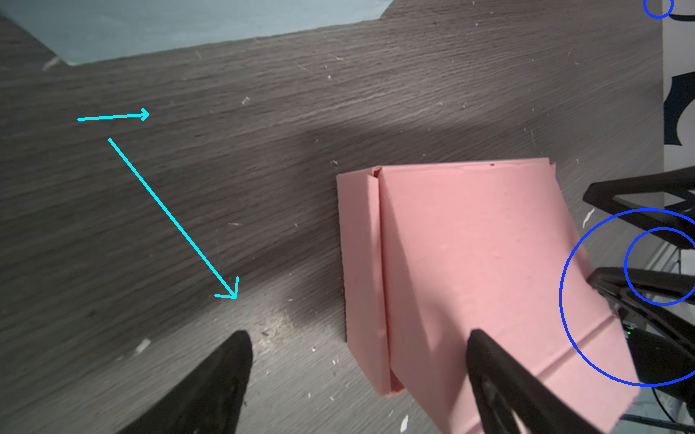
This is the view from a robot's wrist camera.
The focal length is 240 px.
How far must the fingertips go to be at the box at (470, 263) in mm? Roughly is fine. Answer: 61 mm.
